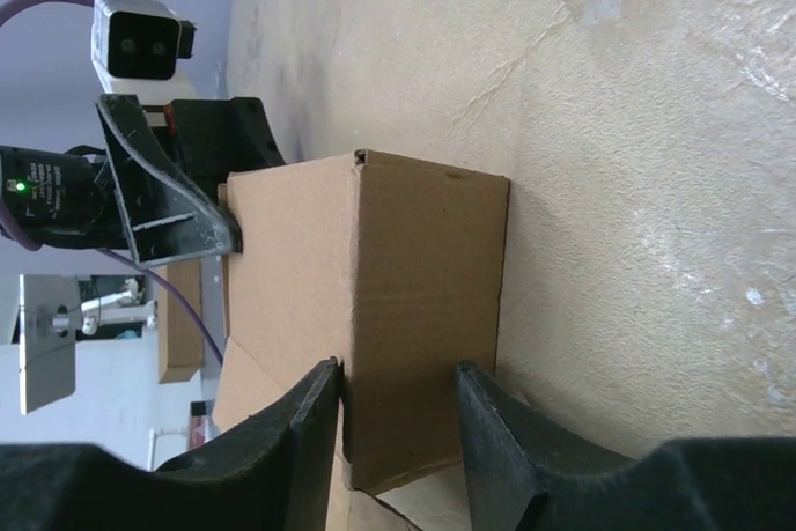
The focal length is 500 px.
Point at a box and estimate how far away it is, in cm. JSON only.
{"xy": [366, 272], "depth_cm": 13.0}
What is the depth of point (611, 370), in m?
0.119
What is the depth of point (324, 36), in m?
0.317
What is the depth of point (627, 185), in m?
0.115
